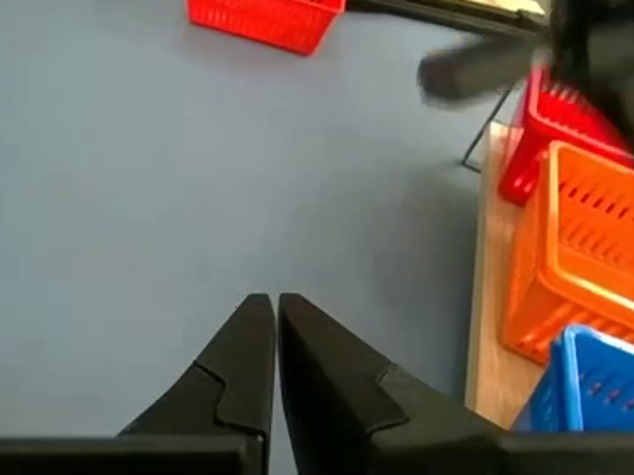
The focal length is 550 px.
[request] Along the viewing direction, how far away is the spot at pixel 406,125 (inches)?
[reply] ~19.8 in
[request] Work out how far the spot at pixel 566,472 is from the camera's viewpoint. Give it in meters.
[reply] ~0.039 m
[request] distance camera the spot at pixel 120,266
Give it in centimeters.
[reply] ~31.9 cm
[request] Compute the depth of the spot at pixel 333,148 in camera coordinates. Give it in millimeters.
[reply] ~452 mm
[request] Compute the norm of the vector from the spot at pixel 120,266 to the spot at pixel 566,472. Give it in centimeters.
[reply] ~31.0 cm
